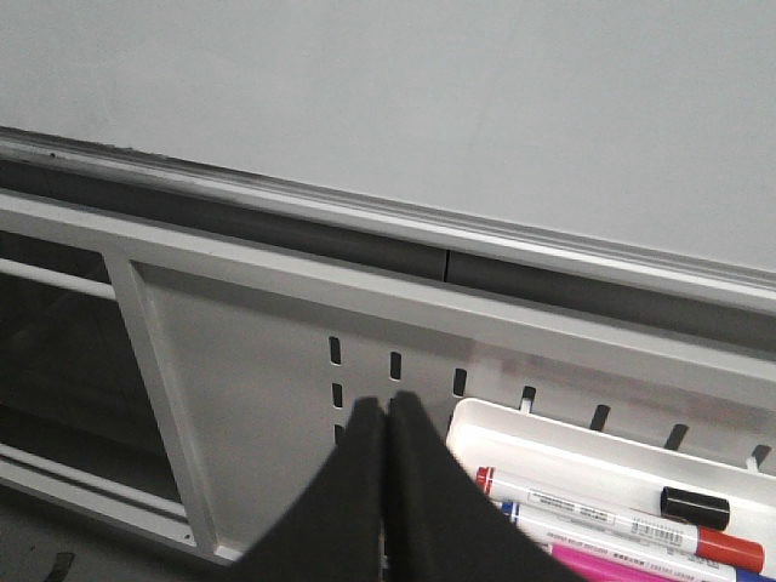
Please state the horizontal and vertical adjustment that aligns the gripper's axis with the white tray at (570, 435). Right by 10.7 centimeters / down by 13.9 centimeters.
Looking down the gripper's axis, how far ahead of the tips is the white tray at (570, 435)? 19.6 centimeters.
